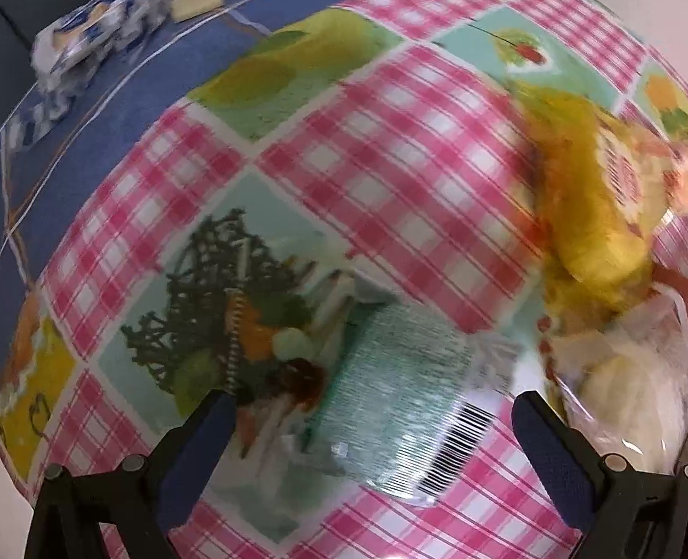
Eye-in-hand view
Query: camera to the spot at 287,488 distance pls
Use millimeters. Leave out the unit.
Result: 110
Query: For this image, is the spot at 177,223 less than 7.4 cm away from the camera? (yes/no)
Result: No.
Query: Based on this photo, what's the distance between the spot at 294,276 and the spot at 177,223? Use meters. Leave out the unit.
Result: 0.06
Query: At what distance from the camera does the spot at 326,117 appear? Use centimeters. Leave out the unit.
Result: 14
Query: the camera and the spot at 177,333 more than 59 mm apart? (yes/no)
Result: Yes.
